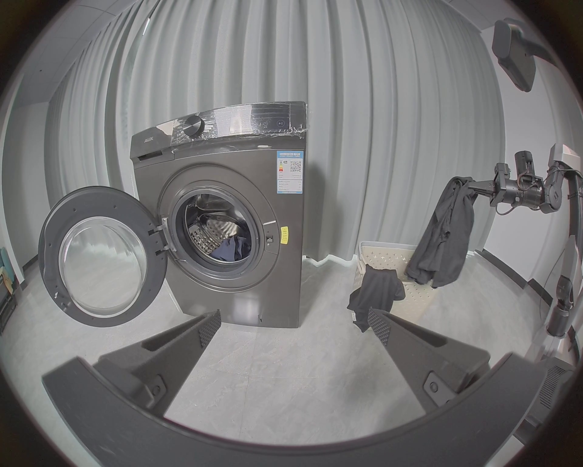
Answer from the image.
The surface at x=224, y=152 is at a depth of 37.0 cm.
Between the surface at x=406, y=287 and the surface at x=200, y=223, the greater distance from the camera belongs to the surface at x=200, y=223.
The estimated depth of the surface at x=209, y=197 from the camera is 71.6 cm.
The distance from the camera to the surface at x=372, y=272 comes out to 50.0 cm.
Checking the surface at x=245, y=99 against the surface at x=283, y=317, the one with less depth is the surface at x=283, y=317.
